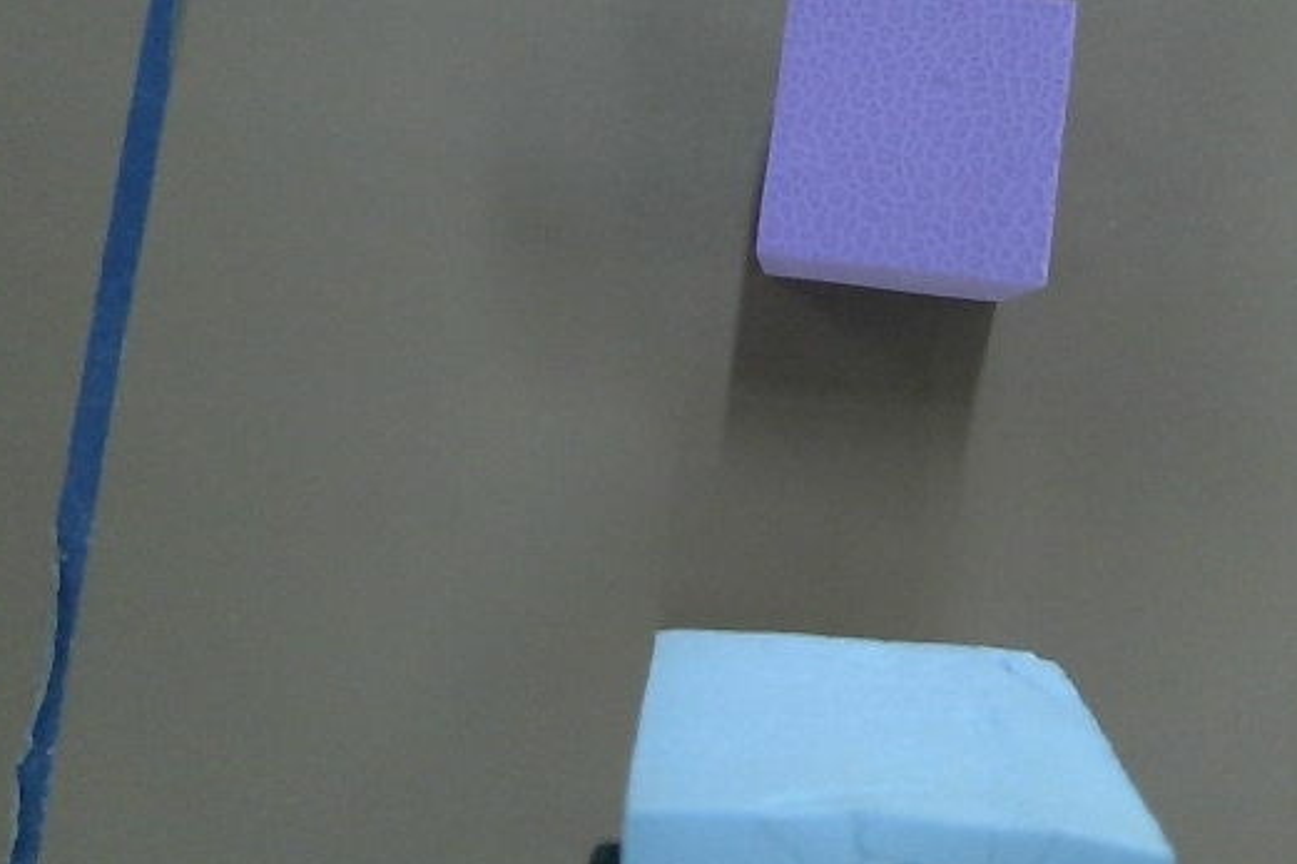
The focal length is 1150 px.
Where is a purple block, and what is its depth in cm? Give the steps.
Pixel: (922, 95)
Edges: (776, 121), (1060, 153)
Apparent size = √((1060 - 776)² + (153 - 121)²) = 286 px
Physical size ≈ 5.9 cm
Depth = focal length × physical size / apparent size = 1150 × 5.9 / 286 = 23.7 cm
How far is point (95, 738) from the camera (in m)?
0.296
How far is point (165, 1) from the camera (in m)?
0.307
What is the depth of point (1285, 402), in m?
0.294
